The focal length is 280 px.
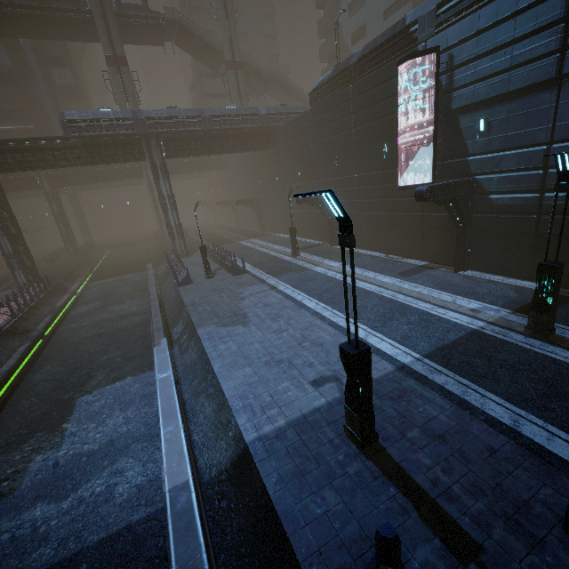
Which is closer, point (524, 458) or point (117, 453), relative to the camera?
point (524, 458)

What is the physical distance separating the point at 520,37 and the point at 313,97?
53.9ft

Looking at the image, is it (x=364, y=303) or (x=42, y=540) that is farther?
(x=364, y=303)

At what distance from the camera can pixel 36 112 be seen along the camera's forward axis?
40.7 metres

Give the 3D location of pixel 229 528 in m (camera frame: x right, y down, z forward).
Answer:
(-1.17, 5.24, 6.11)

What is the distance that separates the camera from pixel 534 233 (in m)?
12.9

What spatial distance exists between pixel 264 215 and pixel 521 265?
3226 centimetres

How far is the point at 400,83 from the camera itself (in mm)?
16719

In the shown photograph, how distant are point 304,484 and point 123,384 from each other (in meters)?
9.46

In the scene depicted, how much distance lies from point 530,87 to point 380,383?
44.9 ft

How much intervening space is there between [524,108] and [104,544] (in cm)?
2030

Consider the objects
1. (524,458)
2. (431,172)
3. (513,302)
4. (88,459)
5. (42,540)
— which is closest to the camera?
(524,458)

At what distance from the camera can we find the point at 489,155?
44.7ft

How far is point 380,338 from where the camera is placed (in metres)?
10.6

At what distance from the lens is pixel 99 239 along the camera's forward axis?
6700 centimetres

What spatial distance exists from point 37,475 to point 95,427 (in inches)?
70.3

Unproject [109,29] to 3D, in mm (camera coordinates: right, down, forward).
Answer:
(-19612, -28594, 31938)

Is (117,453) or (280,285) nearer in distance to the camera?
(117,453)

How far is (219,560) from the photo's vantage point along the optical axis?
18.7 feet

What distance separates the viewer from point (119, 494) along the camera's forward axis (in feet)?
24.1

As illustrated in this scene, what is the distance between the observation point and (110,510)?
22.9ft

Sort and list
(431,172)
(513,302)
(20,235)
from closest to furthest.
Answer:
(513,302), (431,172), (20,235)

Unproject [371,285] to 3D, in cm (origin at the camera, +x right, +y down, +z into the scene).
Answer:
(481, 7, 1579)
